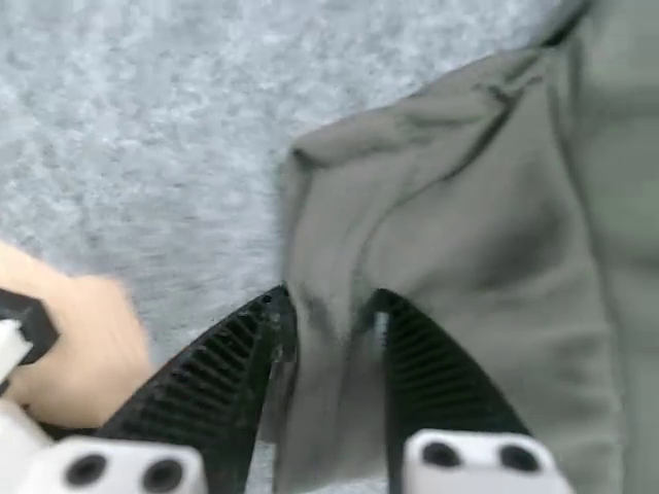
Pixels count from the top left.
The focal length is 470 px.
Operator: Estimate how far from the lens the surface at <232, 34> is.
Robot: About 9.0 cm.
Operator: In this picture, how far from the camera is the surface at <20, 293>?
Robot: It's 12.4 cm away.
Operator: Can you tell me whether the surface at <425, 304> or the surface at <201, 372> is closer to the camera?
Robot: The surface at <201, 372> is closer to the camera.
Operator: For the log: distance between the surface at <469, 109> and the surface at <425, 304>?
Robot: It comes to 4.9 cm.
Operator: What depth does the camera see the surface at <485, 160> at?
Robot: It's about 10.3 cm away.
